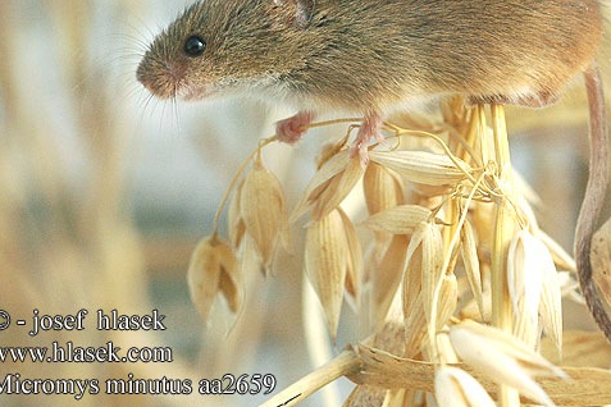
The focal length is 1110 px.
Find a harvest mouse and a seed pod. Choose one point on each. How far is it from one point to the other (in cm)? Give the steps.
Harvest mouse: pixel (406, 41), depth ≈ 16.3 cm
Seed pod: pixel (264, 211), depth ≈ 15.3 cm
Difference across the image ≈ 3.1 cm
Depth difference = 16.3 - 15.3 = 1.0 cm
Distance = sqrt(difference across the image^2 + depth difference^2) = sqrt(3.1^2 + 1.0^2) = 3.3 cm
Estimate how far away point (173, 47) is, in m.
0.175
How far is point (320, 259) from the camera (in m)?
0.153
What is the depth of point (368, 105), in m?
0.167
